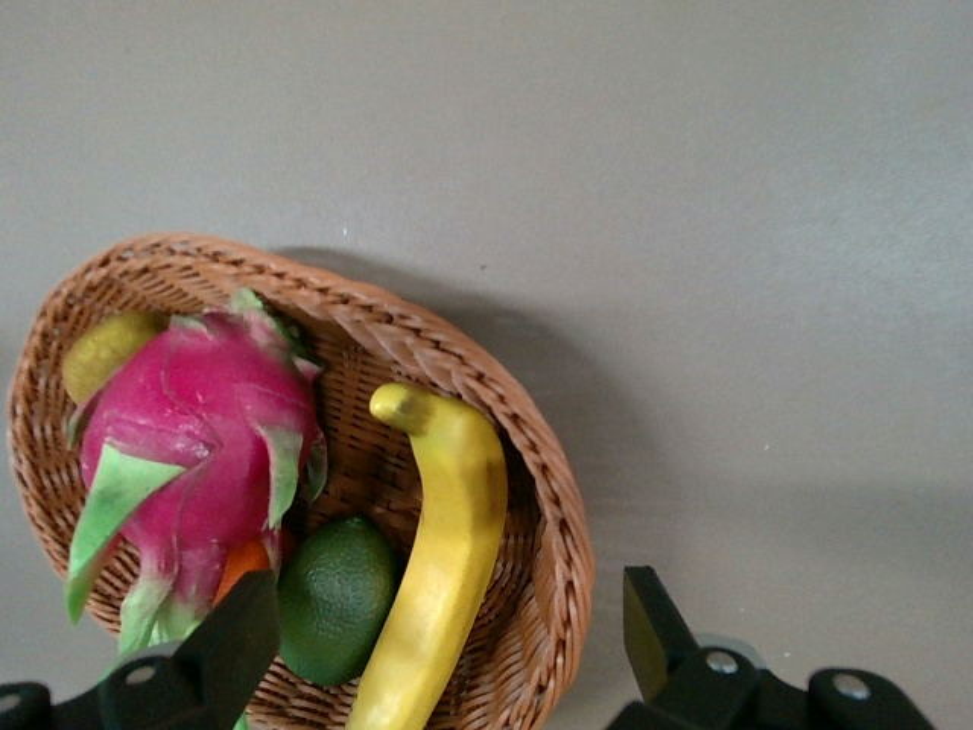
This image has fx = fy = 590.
Q: If I pad the canvas so the dragon fruit at column 192, row 443 ends up centred, which side needs no padding, left or right?
A: Right
Q: Does the left side of the frame lie nearer to the dragon fruit at column 192, row 443 than the right side does?
A: Yes
Q: If a rail moved the gripper sideways until it reached the green fruit at column 339, row 596, would it carry the gripper left or right in the camera image?
A: Left
Q: Is a leftward sweep from the image centre the one that risks meeting the green fruit at column 339, row 596?
A: Yes
